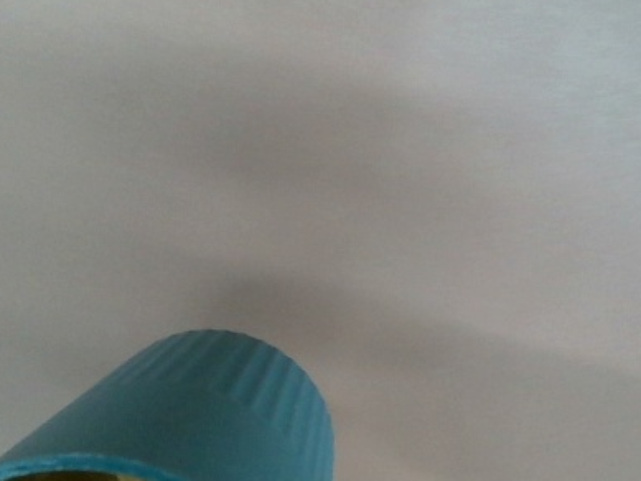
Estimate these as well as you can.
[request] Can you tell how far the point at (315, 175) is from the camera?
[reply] 27.3 centimeters or so.
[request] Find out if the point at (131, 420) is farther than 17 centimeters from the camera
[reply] no
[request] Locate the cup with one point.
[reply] (216, 438)
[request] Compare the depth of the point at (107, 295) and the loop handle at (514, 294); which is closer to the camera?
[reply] I'd need a view that shows the loop handle, and this one doesn't.
